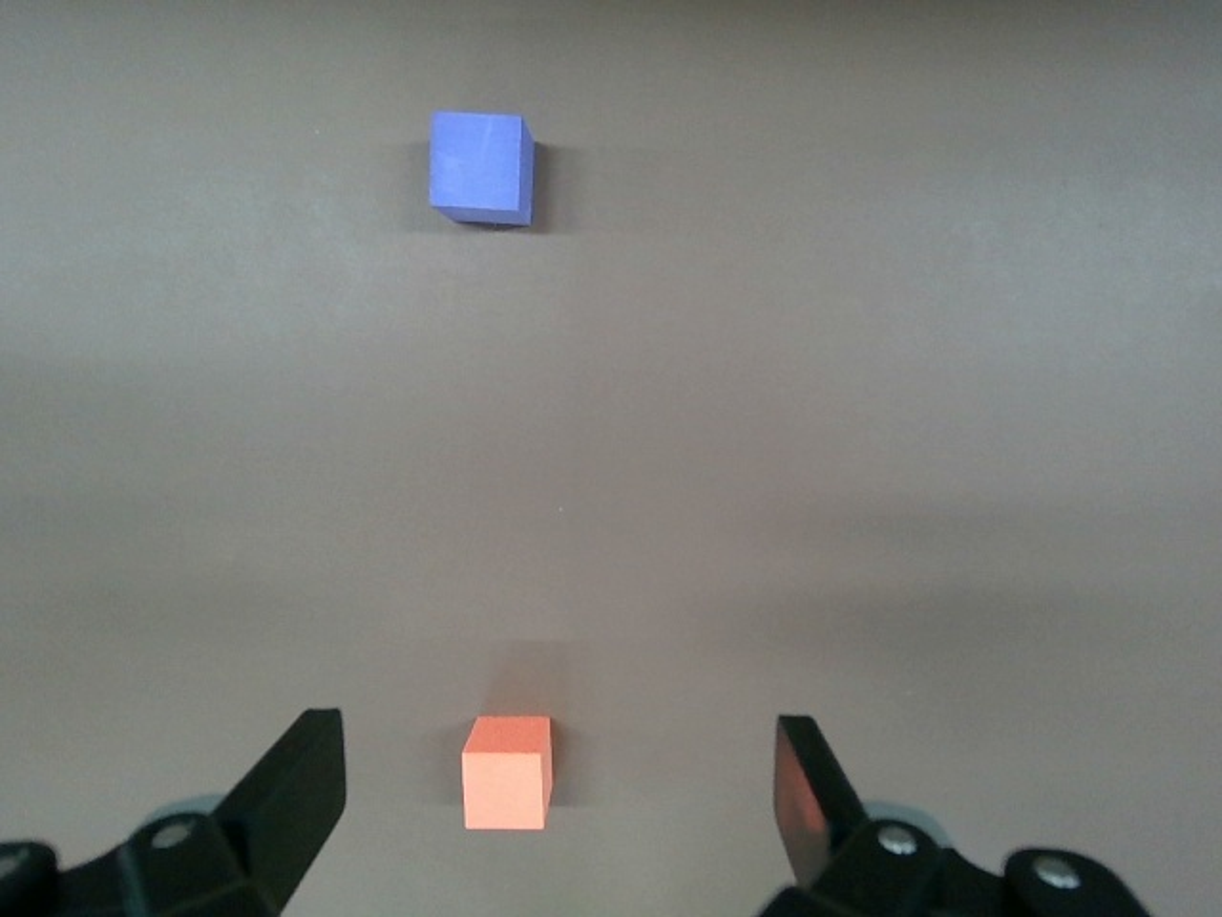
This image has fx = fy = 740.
what is distance of the blue block at (482, 153) to the camera
Answer: About 482 millimeters.
For a two-finger grasp, how wide is the orange block at (506, 753)?
Answer: About 67 millimeters.
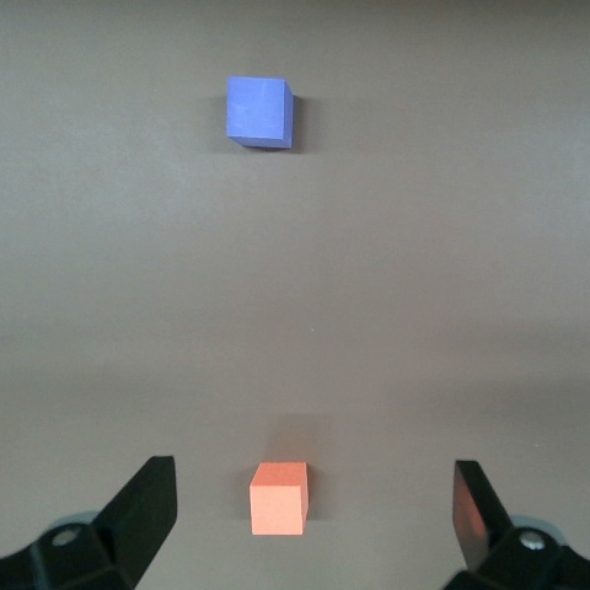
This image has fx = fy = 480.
what is distance of the blue block at (258, 101) to the camera
Answer: About 487 millimeters.
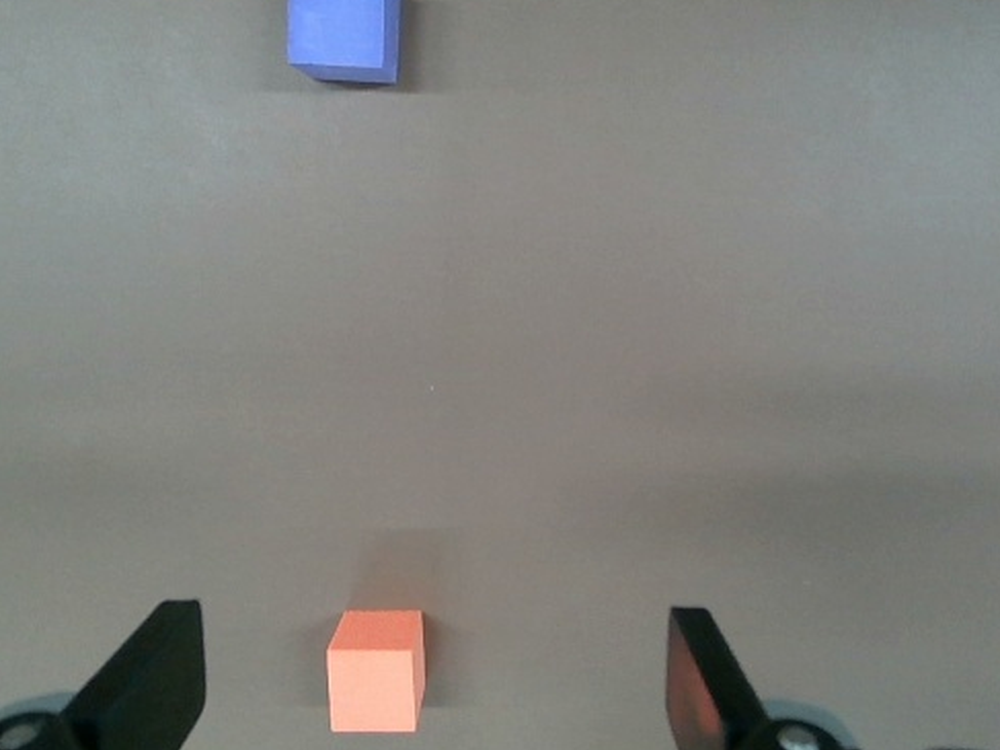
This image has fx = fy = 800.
what is distance of the orange block at (374, 654) to the camera
Answer: About 557 millimeters.
